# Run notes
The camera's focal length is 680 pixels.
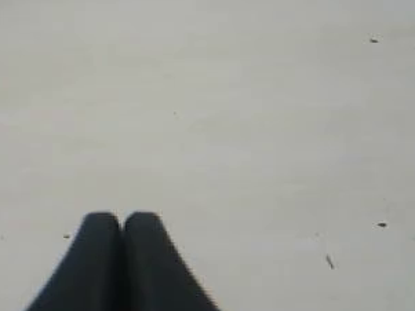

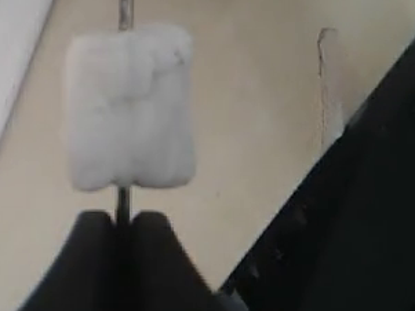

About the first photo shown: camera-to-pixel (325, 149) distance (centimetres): 44.0
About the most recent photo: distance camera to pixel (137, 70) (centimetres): 10.6
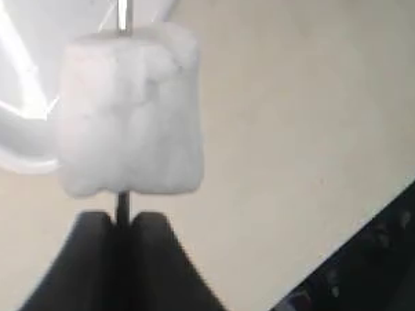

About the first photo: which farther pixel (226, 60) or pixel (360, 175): pixel (226, 60)
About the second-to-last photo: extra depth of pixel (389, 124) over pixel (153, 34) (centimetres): 30.9
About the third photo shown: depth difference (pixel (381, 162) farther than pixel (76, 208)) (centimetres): 10.7
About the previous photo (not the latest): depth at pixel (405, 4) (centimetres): 45.7
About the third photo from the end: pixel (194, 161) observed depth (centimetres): 42.9
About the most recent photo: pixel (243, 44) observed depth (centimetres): 31.8
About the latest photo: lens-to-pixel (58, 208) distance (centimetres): 27.5
